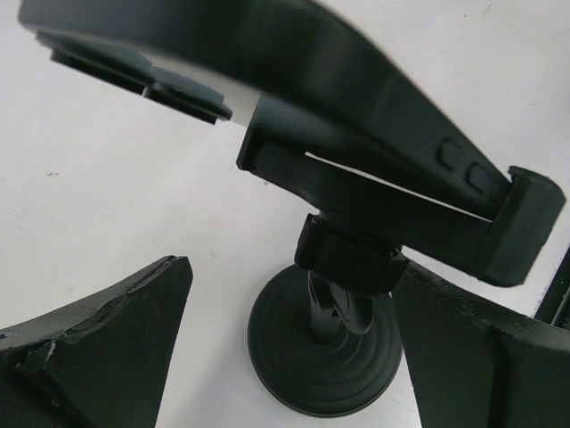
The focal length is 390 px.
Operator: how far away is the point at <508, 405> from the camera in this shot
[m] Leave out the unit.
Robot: 0.067
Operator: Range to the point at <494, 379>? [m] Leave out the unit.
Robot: 0.071
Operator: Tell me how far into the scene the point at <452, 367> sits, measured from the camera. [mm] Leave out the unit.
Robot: 91
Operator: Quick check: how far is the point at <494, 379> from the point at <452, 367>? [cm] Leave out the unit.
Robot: 2.0
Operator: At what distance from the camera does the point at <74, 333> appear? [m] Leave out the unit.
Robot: 0.077
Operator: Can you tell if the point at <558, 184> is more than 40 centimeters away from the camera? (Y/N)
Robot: N
